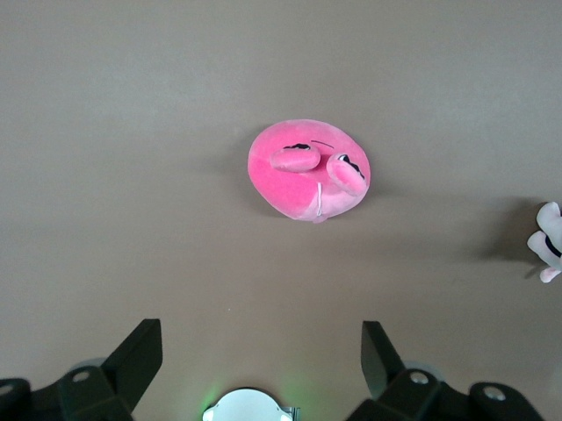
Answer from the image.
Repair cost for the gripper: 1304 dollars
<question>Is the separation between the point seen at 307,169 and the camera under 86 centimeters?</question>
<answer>Yes</answer>
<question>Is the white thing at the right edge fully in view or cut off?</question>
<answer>Cut off by the edge</answer>
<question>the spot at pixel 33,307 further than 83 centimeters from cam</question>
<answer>No</answer>
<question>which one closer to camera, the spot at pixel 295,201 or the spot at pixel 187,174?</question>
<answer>The spot at pixel 295,201</answer>
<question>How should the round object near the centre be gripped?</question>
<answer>Gently, around its soft sides</answer>
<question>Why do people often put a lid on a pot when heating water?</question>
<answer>A lid keeps the heat and steam in, so the water boils sooner.</answer>
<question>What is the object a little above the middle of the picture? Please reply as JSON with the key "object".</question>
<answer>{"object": "pink plush toy"}</answer>
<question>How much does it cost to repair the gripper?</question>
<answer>1304 dollars</answer>
